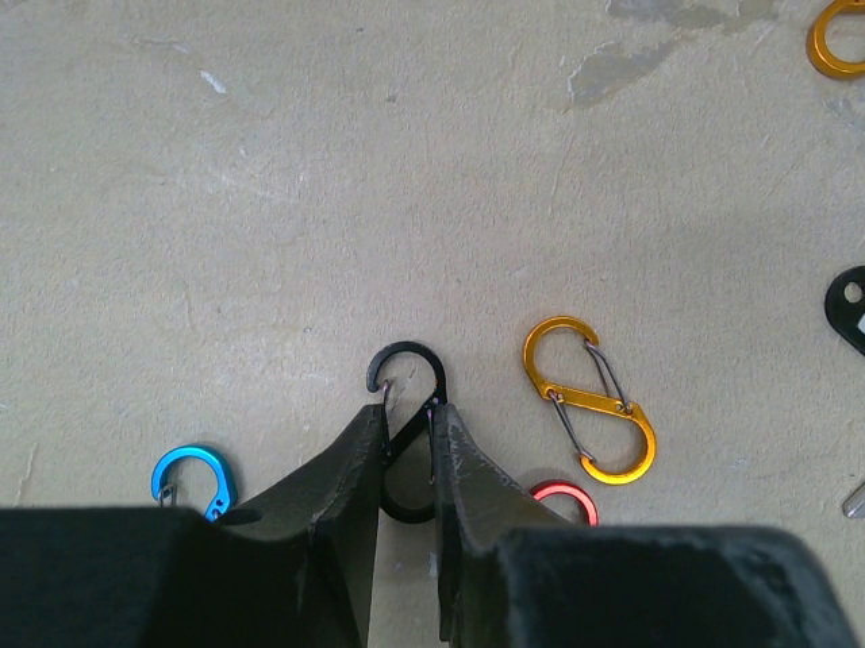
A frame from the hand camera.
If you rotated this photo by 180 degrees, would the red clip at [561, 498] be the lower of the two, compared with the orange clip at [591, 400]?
no
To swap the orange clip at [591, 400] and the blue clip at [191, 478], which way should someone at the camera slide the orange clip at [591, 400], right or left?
left
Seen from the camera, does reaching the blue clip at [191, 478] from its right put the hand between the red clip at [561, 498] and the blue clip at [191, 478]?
yes
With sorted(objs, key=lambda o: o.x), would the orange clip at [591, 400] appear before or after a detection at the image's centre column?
after
